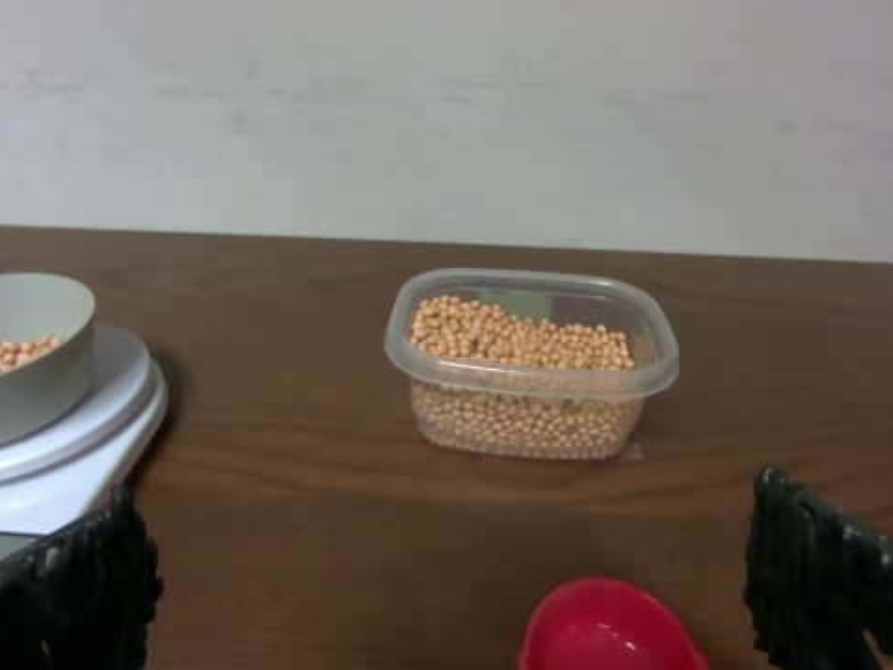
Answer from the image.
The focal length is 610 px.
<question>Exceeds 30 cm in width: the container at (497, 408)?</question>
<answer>Nope.</answer>
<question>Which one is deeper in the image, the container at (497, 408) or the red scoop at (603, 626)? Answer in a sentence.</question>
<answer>Given the red scoop at (603, 626) and the container at (497, 408), the farther one from the lens is the container.</answer>
